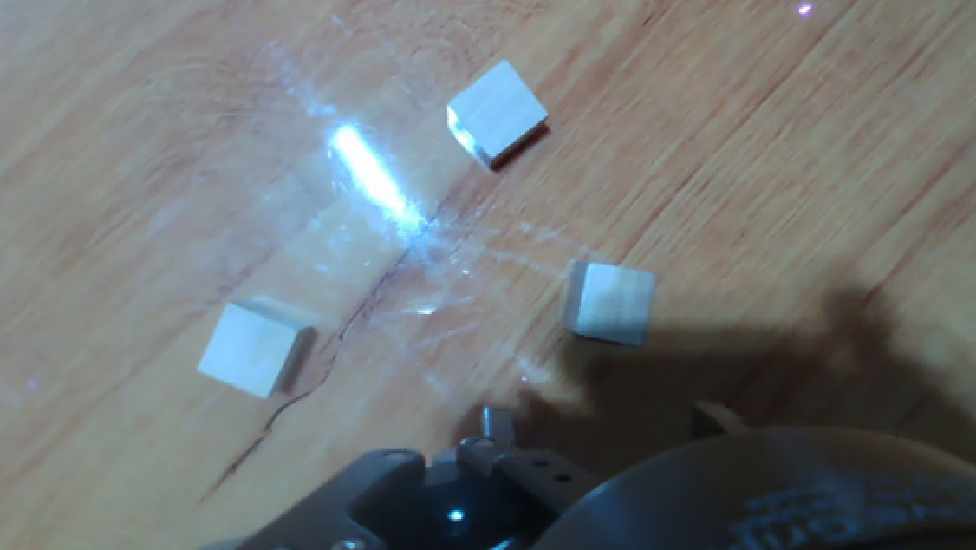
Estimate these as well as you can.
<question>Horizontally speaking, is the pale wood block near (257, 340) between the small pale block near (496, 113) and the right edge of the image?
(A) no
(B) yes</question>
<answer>(A)</answer>
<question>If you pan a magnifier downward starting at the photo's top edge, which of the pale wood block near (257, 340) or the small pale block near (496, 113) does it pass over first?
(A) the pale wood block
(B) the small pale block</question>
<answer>(B)</answer>
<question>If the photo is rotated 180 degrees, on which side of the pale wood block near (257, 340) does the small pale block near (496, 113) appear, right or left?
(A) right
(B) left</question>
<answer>(B)</answer>
